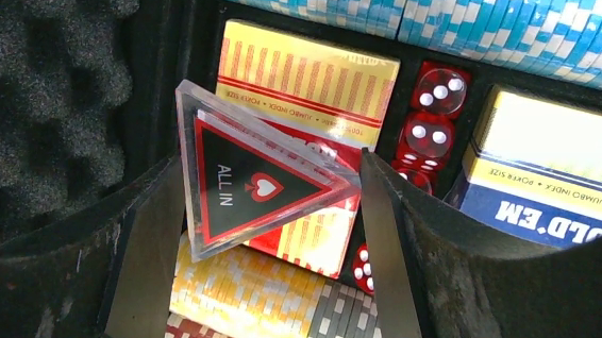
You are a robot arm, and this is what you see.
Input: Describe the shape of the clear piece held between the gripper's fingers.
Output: A flat triangle
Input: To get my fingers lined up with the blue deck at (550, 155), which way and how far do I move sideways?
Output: Close to 89 mm to the right.
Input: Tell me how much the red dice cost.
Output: I can't tell the price of the dice from a photo.
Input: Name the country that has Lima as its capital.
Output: Lima is the capital of Peru.
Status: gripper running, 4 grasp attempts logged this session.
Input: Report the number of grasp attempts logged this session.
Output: 4 grasp attempts
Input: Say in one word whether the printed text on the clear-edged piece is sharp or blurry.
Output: Sharp
